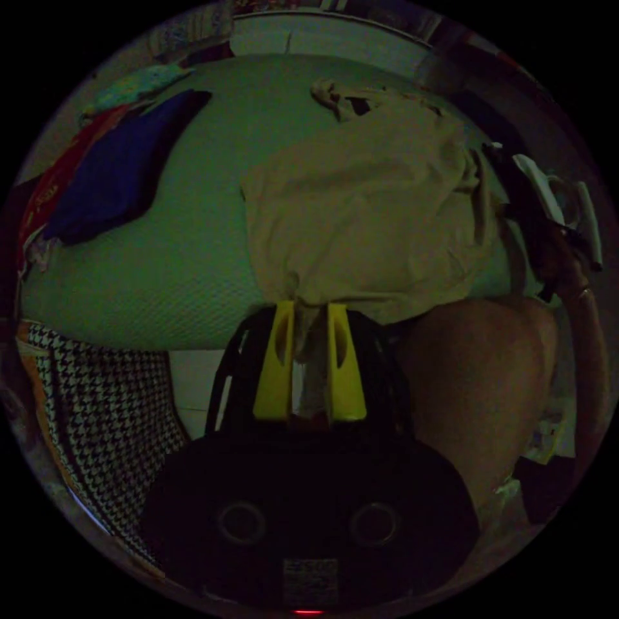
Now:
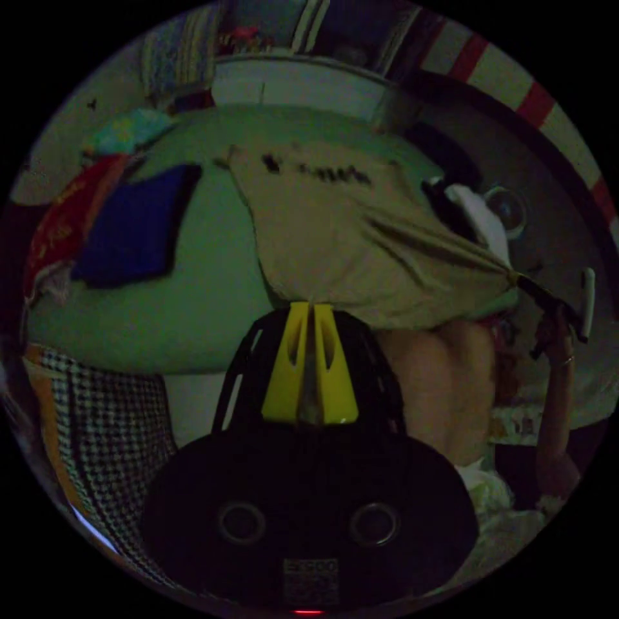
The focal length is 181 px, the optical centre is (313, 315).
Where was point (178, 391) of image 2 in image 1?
[179, 359]
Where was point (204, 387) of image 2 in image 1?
[207, 355]
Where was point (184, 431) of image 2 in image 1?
[187, 400]
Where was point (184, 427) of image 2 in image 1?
[186, 396]
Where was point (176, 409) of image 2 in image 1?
[176, 378]
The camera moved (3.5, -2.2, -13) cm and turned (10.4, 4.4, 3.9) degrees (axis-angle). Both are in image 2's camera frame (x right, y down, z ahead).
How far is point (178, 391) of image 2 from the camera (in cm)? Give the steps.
Match in image 1: (179, 359)
Lens distortion: too large to triangulate
Depth by eye ≈ 71.1 cm
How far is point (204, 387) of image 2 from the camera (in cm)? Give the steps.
Match in image 1: (207, 355)
Lens distortion: too large to triangulate
Depth by eye ≈ 75.0 cm
